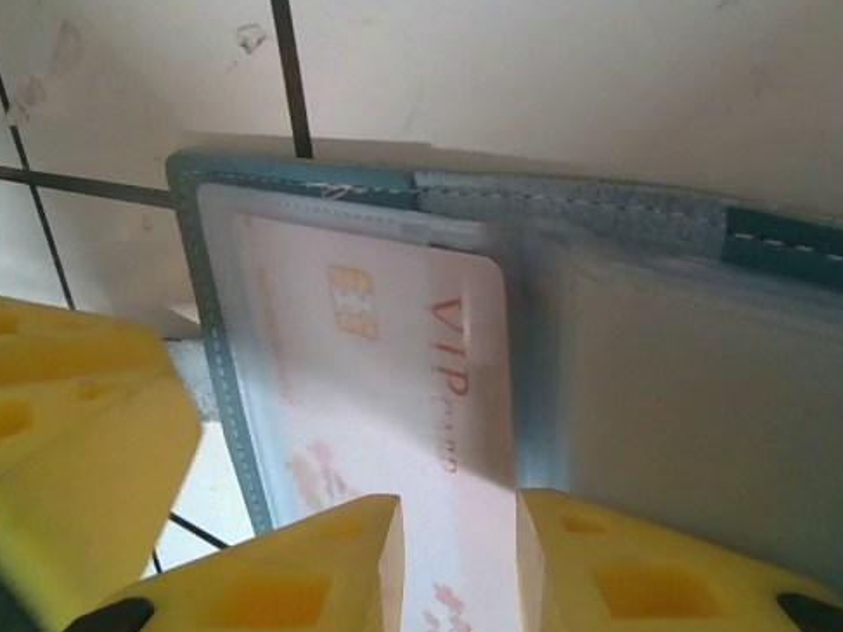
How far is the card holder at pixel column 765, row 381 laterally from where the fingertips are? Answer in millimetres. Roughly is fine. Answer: right by 33 millimetres
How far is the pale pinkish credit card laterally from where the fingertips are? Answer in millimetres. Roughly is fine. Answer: left by 12 millimetres
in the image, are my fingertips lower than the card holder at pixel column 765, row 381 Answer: yes
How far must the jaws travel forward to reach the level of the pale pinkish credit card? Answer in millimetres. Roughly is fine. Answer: 23 millimetres
